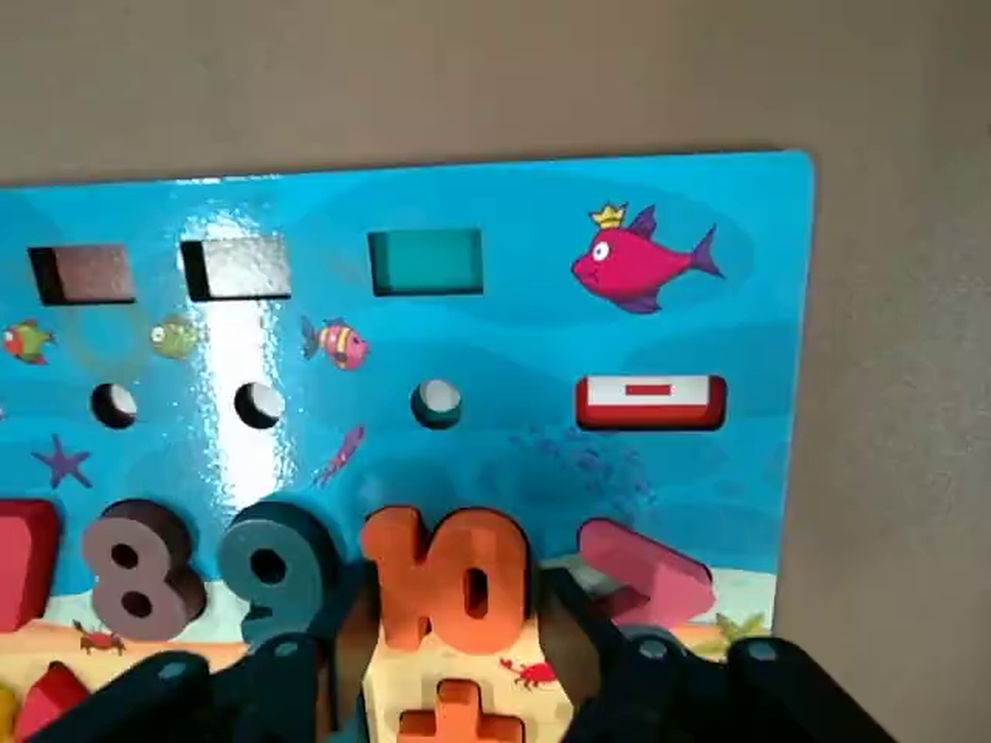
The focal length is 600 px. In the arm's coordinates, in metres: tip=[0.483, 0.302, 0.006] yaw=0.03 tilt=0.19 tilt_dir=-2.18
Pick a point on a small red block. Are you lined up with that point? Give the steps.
Small red block: at (28, 522)
Where the gripper would land: (464, 584)
Error right in the picture ~ -0.114 m
Error up in the picture ~ 0.016 m
Picture right, in the arm's axes = (cos(yaw), sin(yaw)) = (cos(0.03), sin(0.03)) = (1.000, 0.030)
Picture up, in the arm's axes = (-sin(yaw), cos(yaw)) = (-0.030, 1.000)
Move = error right * picture right + error up * picture up = -0.114 * (1.000, 0.030) + 0.016 * (-0.030, 1.000) = (-0.114, 0.013) m
Goal = tip + move = (0.483, 0.302) + (-0.114, 0.013) = (0.369, 0.315) m
Distance to move = sqrt((-0.114)**2 + 0.013**2) = 0.115 m
Lined up (within 0.02 m)? 0.115 >= 0.02, so no
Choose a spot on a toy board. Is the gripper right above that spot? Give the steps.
Toy board: at (555, 344)
Where the gripper would land: (464, 584)
Error right in the picture ~ 0.023 m
Error up in the picture ~ 0.064 m
Picture right, in the arm's axes = (cos(yaw), sin(yaw)) = (cos(0.03), sin(0.03)) = (1.000, 0.030)
Picture up, in the arm's axes = (-sin(yaw), cos(yaw)) = (-0.030, 1.000)
Move = error right * picture right + error up * picture up = 0.023 * (1.000, 0.030) + 0.064 * (-0.030, 1.000) = (0.021, 0.065) m
Goal = tip + move = (0.483, 0.302) + (0.021, 0.065) = (0.504, 0.367) m
Distance to move = sqrt(0.021**2 + 0.065**2) = 0.068 m
Lined up (within 0.02 m)? 0.068 >= 0.02, so no
